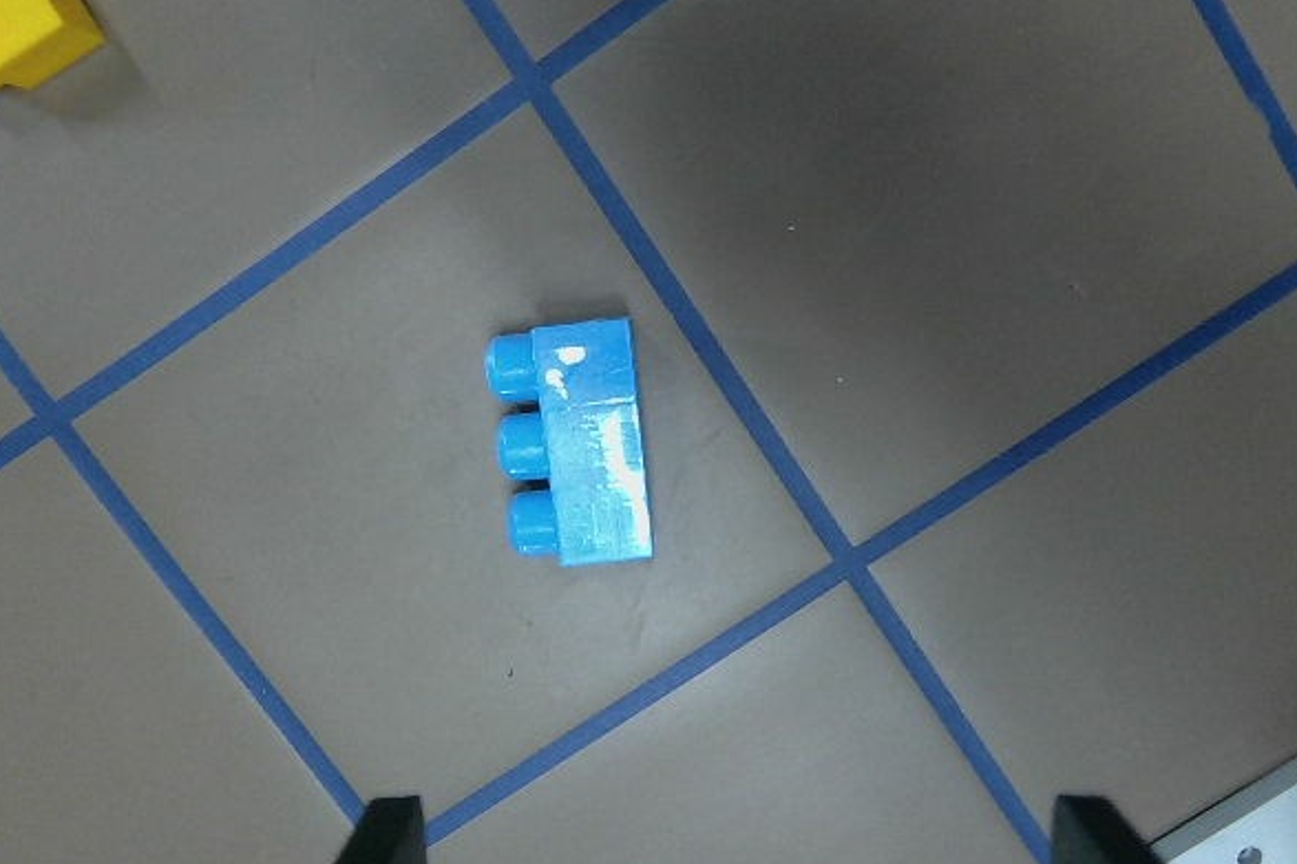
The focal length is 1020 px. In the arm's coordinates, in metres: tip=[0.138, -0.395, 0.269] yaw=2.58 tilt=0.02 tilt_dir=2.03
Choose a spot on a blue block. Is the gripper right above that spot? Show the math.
Blue block: at (582, 445)
Going straight down, the gripper lands at: (687, 504)
Gap right in the image ≈ -0.041 m
Gap up in the image ≈ 0.031 m
Image right, in the arm's axes = (cos(yaw), sin(yaw)) = (cos(2.58), sin(2.58)) = (-0.846, 0.533)
Image up, in the arm's axes = (-sin(yaw), cos(yaw)) = (-0.533, -0.846)
Move = gap right × image right + gap up × image up = -0.041 × (-0.846, 0.533) + 0.031 × (-0.533, -0.846) = (0.018, -0.048) m
Goal = tip + move = (0.138, -0.395) + (0.018, -0.048) = (0.156, -0.443) m
Length of the move = √(0.018² + (-0.048)²) = 0.051 m
Lined up (within 0.02 m)? 0.051 ≥ 0.02, so no
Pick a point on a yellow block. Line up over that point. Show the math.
Yellow block: at (23, 25)
Going straight down, the gripper lands at: (687, 504)
Gap right in the image ≈ -0.238 m
Gap up in the image ≈ 0.188 m
Image right, in the arm's axes = (cos(yaw), sin(yaw)) = (cos(2.58), sin(2.58)) = (-0.846, 0.533)
Image up, in the arm's axes = (-sin(yaw), cos(yaw)) = (-0.533, -0.846)
Move = gap right × image right + gap up × image up = -0.238 × (-0.846, 0.533) + 0.188 × (-0.533, -0.846) = (0.101, -0.286) m
Goal = tip + move = (0.138, -0.395) + (0.101, -0.286) = (0.239, -0.681) m
Length of the move = √(0.101² + (-0.286)²) = 0.303 m
Lined up to begin with (within 0.02 m)? 0.303 ≥ 0.02, so no
